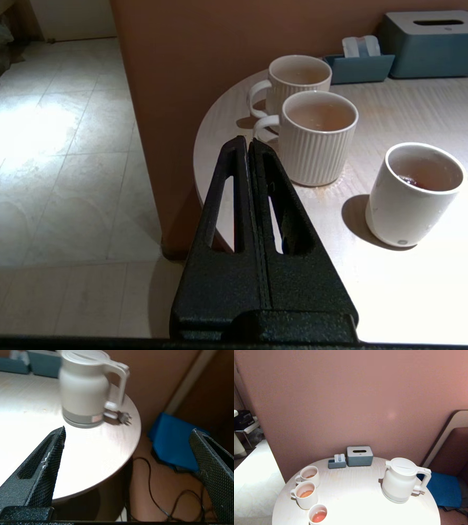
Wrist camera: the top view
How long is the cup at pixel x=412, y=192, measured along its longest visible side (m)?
Best guess, 0.119 metres.
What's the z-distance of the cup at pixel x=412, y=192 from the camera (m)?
Maybe 0.326 metres.
